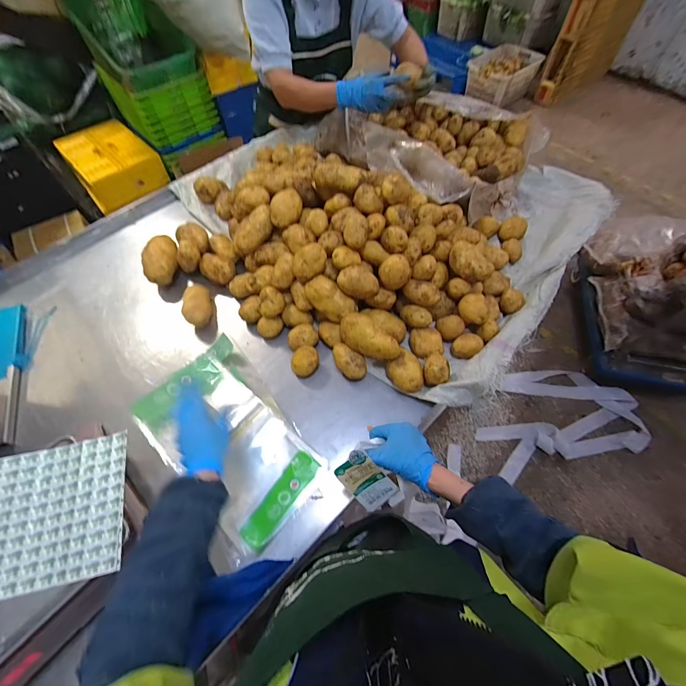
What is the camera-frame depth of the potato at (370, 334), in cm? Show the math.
Edge pixels: (342, 318), (393, 360)
Physical size parallel to the image plane ≈ 14.3 cm
Size in the image = √((393 - 342)² + (360 - 318)²) = 66 px
Focal length ≈ 320 px
Distance = focal length × physical size / size in the image = 320 × 14.3 / 66 = 69.3 cm
